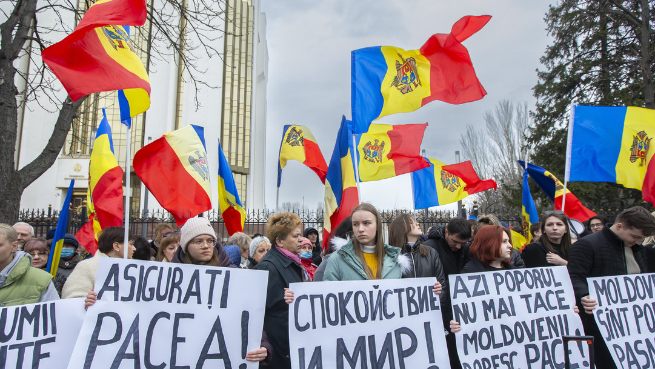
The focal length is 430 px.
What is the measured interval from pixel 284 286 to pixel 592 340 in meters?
1.95

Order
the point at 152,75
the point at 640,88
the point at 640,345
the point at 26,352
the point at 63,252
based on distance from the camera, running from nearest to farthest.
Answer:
1. the point at 26,352
2. the point at 640,345
3. the point at 63,252
4. the point at 640,88
5. the point at 152,75

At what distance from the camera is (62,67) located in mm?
3706

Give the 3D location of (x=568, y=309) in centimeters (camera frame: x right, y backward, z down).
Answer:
(211, -380, 110)

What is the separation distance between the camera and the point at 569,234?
454cm

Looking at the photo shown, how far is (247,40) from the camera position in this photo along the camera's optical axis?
31.8 meters

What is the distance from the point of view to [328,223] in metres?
6.18

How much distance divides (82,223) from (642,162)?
12141 mm

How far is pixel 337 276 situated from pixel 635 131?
202 inches

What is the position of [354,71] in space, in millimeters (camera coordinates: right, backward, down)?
(333, -5454, -1418)

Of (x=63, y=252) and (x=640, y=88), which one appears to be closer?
(x=63, y=252)

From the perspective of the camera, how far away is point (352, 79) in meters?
5.41

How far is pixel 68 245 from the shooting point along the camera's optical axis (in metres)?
5.15

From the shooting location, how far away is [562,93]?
16.7m

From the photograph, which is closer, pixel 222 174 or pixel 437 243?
pixel 437 243

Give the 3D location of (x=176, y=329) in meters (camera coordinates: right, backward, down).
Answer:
(-1.02, -2.92, 0.98)

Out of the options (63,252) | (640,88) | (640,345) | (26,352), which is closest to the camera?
(26,352)

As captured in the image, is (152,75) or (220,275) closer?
(220,275)

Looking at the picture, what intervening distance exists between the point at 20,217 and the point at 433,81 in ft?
44.2

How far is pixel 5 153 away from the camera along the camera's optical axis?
6.69 metres

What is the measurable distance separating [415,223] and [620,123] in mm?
4025

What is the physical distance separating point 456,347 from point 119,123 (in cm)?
2574

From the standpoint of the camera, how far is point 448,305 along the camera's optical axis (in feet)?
12.5
